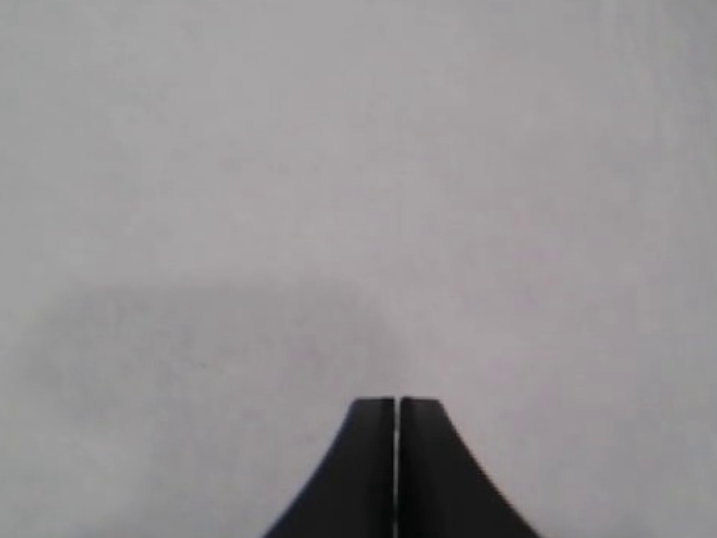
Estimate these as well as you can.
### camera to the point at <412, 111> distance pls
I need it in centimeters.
Around 26.1 centimeters

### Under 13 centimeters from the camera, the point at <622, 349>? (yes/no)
No

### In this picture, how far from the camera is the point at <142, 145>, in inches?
Around 9.0 inches

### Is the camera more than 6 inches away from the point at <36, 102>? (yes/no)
Yes

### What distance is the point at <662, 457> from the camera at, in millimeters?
Around 216 millimeters

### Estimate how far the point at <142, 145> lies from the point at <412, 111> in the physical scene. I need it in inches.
Around 3.6 inches

